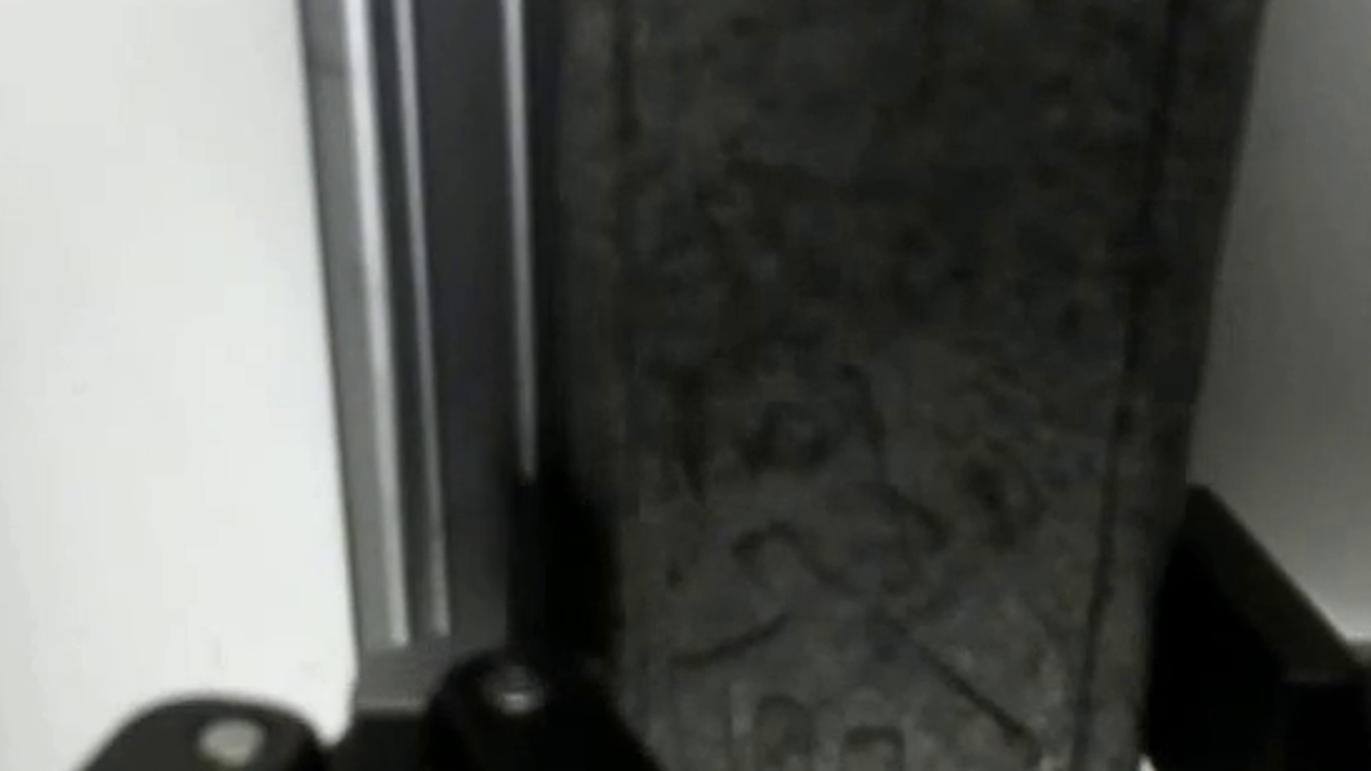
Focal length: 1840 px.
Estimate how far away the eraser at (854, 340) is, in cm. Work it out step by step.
Real span ≈ 4.8 cm
Edge pixels: (551, 301), (1194, 384)
Apparent span = √((1194 − 551)² + (384 − 301)²) = 648 px
Distance from the camera = focal length × real span ÷ apparent span = 1840 × 4.8 ÷ 648 = 13.6 cm
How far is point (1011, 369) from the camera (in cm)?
13.6
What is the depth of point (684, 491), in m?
0.141
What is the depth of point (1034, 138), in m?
0.129
